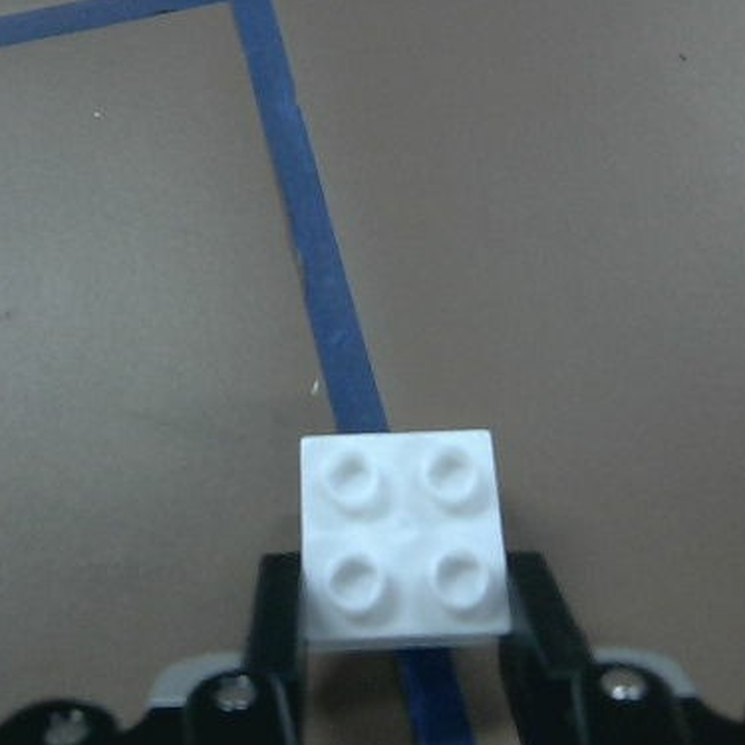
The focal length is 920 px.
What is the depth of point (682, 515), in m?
0.170
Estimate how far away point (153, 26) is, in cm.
23.0
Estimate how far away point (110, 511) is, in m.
0.175
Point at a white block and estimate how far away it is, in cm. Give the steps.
Pixel: (402, 523)
Edge pixels: (401, 434), (407, 645)
Size in pixels = sqrt((407 - 401)^2 + (645 - 434)^2) = 211 px
Physical size: about 3.2 cm
Depth = focal length * physical size / size in pixels = 920 * 3.2 / 211 = 14.0 cm
